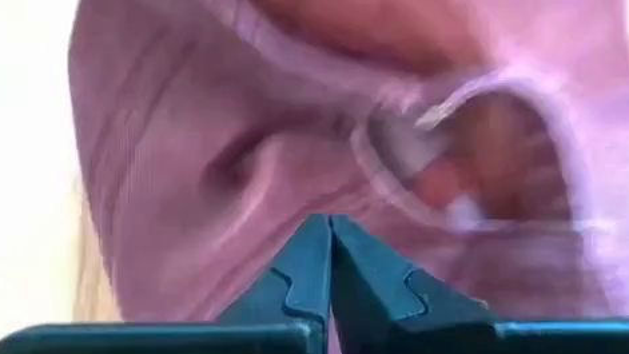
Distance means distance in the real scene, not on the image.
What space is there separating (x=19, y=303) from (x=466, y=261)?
13.7cm

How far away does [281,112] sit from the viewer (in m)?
0.14

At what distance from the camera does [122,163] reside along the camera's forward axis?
0.13m

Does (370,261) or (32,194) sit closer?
(370,261)

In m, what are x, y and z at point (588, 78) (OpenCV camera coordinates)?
(0.102, -0.037, 0.164)

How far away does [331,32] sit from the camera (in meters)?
0.14

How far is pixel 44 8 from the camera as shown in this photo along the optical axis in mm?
140

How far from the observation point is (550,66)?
159 millimetres

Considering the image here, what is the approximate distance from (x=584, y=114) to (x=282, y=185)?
0.11m

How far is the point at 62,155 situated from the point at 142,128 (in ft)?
0.10

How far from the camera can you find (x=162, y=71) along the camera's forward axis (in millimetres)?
131

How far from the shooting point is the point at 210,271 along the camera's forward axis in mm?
126

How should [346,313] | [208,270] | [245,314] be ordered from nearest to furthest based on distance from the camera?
[245,314]
[346,313]
[208,270]

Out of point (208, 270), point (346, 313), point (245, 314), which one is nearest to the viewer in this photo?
point (245, 314)

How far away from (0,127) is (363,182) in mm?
117

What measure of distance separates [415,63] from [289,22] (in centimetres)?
4.3

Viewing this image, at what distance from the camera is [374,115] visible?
13.9 centimetres

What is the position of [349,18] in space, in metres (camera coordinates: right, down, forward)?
(0.011, -0.050, 0.136)

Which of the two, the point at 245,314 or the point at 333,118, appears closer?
the point at 245,314

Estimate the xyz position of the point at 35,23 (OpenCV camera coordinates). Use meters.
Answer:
(-0.094, -0.052, 0.139)

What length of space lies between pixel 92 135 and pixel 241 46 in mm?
54

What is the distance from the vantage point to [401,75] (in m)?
0.14
